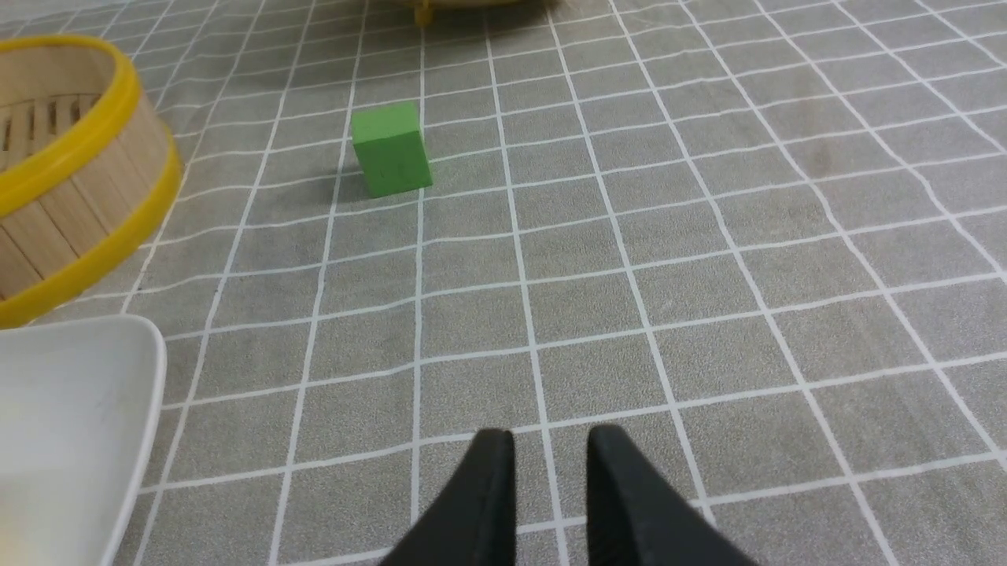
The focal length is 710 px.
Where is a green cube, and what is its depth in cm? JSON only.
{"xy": [392, 148], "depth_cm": 37.3}
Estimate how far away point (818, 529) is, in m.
0.222
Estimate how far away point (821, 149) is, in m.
0.369
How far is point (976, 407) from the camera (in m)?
0.247
